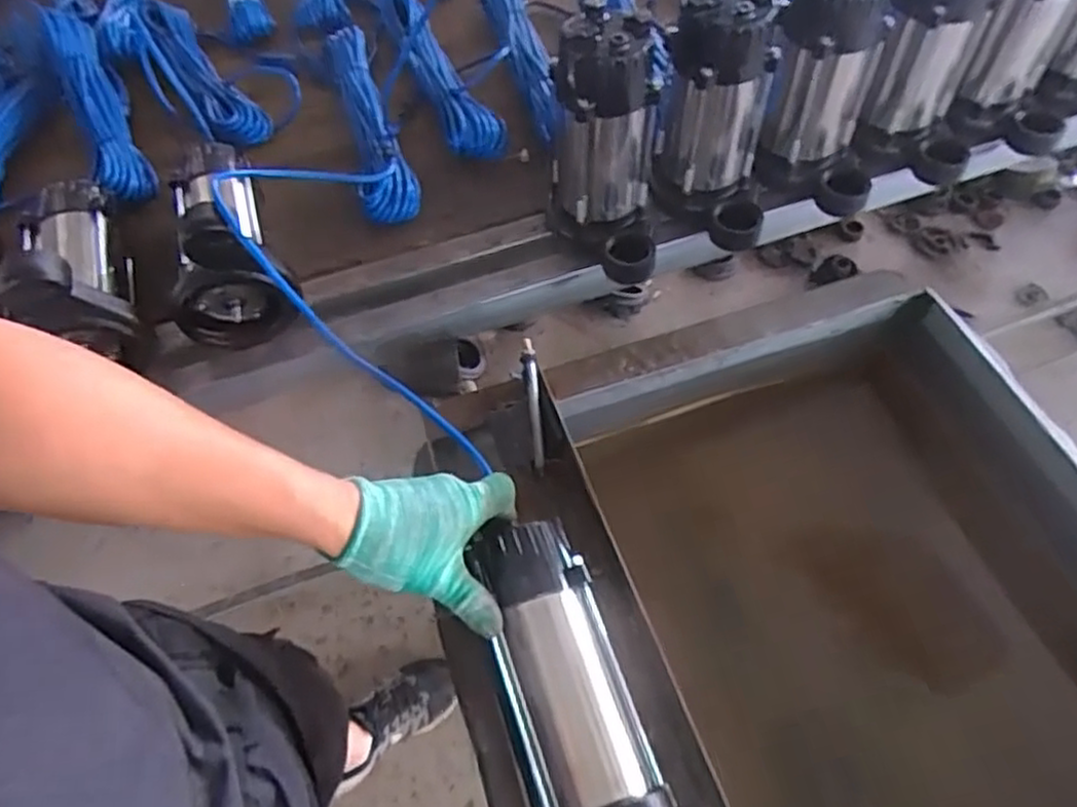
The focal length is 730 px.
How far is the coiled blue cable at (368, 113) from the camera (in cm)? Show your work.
Edge pixels: (341, 28), (400, 223)
Actual span ≈ 26.1 cm
Span in pixels = √((400 - 341)² + (223 - 28)²) = 204 px
Distance = focal length · actual span / span in pixels = 730 · 26.1 / 204 = 93.4 cm
